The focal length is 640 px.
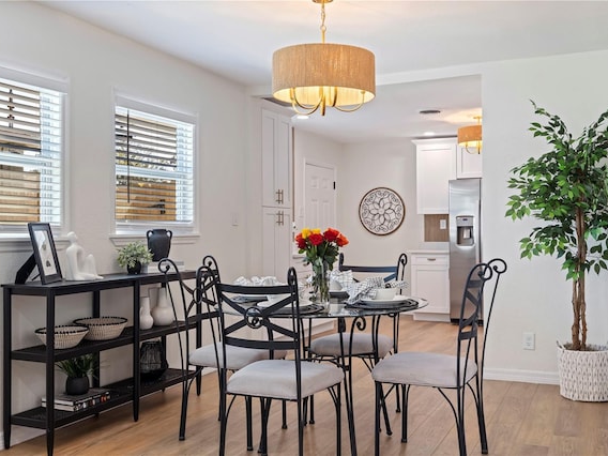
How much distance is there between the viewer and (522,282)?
4748 millimetres

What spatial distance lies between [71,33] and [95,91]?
361mm

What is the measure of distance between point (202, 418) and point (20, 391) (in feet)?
3.39

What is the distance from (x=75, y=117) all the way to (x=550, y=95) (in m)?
3.30

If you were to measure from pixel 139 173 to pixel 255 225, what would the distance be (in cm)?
140

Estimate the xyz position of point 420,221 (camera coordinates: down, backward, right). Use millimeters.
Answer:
(-94, -8613, 1570)

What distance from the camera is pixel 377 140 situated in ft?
29.0

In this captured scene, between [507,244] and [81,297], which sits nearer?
[81,297]

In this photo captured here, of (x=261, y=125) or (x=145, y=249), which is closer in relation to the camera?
(x=145, y=249)

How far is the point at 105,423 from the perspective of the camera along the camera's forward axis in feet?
12.4

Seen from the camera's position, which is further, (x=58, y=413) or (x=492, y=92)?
(x=492, y=92)

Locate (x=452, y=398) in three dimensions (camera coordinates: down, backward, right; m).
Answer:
(1.15, -4.30, 1.00)

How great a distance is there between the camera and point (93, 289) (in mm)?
3487

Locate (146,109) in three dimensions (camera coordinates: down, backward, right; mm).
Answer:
(-813, -4415, -1084)

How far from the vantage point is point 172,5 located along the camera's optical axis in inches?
142

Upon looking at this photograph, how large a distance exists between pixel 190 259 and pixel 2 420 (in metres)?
1.79

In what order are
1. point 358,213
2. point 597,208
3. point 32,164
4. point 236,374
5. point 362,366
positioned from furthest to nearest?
point 358,213 > point 362,366 > point 597,208 > point 32,164 > point 236,374

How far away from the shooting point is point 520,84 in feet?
15.6

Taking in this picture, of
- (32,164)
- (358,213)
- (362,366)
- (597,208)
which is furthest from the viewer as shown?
(358,213)

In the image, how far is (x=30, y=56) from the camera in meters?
3.52

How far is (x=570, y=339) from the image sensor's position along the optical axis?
4.64 m

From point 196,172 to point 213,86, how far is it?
0.76 meters

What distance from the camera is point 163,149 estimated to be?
4625 millimetres
